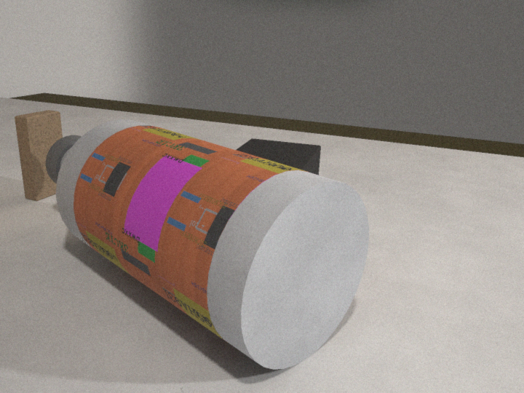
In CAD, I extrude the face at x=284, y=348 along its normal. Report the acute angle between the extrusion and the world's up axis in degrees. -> 90
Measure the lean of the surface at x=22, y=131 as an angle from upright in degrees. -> 0
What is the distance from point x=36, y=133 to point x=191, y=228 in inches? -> 7.2
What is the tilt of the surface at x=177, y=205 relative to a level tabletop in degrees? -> 53
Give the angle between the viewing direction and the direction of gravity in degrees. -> 70
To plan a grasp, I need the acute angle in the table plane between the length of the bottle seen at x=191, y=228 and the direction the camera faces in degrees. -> 46
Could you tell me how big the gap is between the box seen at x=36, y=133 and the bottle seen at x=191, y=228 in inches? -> 1.4
